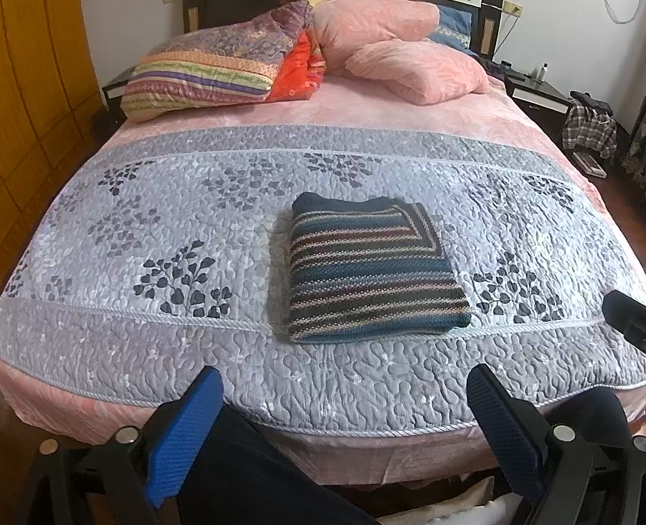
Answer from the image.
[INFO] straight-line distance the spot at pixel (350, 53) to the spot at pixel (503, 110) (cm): 67.2
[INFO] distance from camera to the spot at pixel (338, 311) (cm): 43.2
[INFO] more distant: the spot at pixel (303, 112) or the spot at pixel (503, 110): spot at pixel (503, 110)
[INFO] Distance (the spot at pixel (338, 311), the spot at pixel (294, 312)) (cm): 6.0
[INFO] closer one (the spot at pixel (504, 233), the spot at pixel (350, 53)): spot at pixel (504, 233)
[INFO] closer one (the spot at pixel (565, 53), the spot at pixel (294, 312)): spot at pixel (294, 312)
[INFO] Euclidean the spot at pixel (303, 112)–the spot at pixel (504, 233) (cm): 68.9
